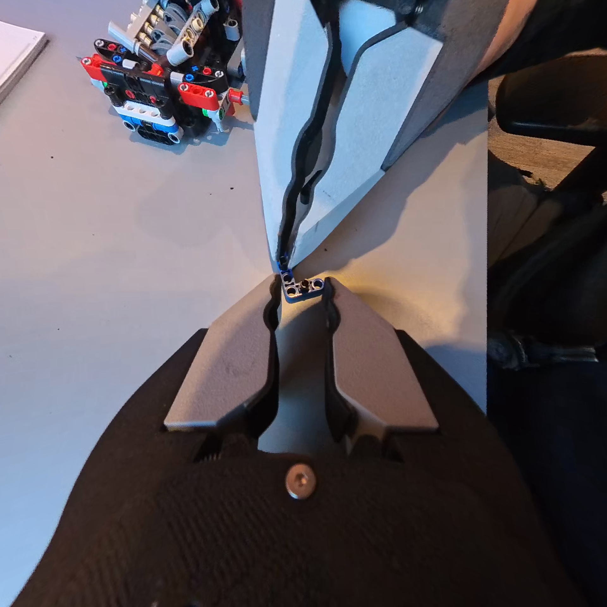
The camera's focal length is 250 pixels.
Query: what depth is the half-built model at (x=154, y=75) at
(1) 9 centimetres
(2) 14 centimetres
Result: (2) 14 centimetres
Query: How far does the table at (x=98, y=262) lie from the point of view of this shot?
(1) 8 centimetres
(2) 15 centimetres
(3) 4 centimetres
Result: (2) 15 centimetres
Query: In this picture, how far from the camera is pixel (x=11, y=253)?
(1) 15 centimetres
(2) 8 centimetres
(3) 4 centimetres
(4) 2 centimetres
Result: (1) 15 centimetres
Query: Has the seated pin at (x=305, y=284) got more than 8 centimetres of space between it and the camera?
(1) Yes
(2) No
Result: (1) Yes
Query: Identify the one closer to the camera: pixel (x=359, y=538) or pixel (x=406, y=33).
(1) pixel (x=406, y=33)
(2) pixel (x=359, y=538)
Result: (2) pixel (x=359, y=538)
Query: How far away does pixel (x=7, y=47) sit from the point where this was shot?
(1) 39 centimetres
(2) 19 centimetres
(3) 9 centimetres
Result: (2) 19 centimetres
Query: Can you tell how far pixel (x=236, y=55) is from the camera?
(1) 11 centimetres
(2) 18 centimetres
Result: (2) 18 centimetres
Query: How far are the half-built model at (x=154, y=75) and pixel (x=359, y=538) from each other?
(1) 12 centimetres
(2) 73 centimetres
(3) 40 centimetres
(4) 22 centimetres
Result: (4) 22 centimetres
